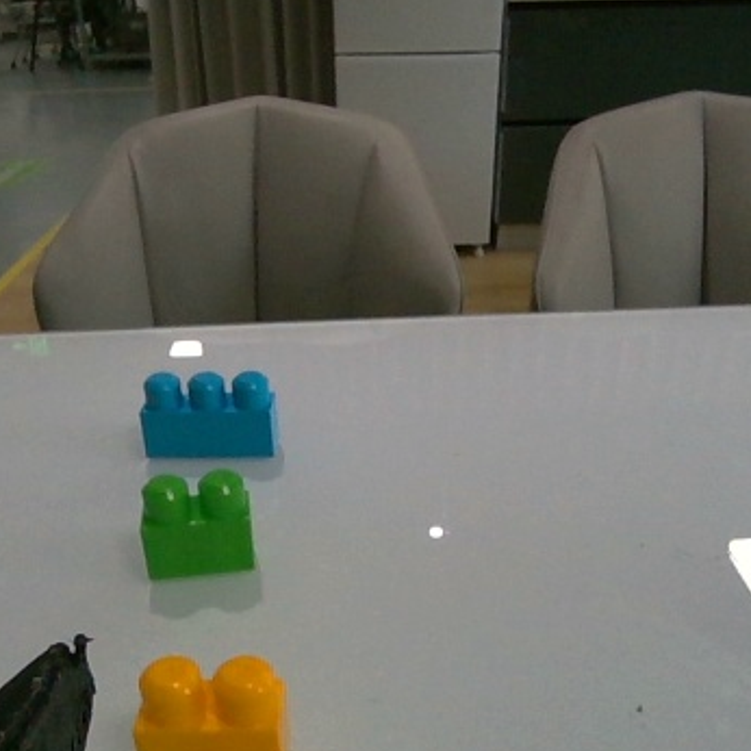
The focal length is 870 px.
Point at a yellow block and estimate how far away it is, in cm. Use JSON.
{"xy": [211, 723], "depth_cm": 37.3}
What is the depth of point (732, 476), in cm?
60.8
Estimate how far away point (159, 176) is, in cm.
104.2
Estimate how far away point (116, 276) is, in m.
1.02
